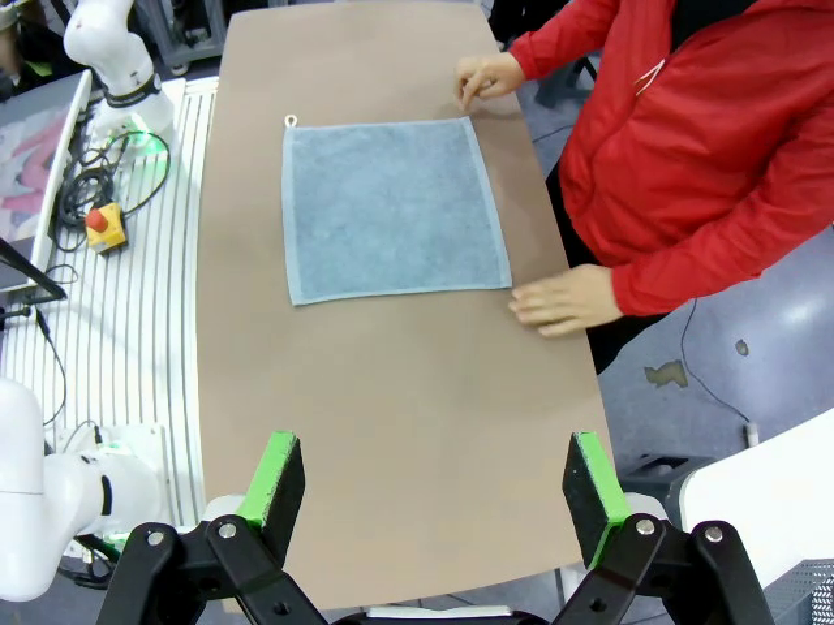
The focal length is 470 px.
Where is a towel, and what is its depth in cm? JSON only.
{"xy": [391, 208], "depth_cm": 75.4}
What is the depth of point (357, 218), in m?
0.741
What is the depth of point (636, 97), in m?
0.553
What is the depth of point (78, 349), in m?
0.748
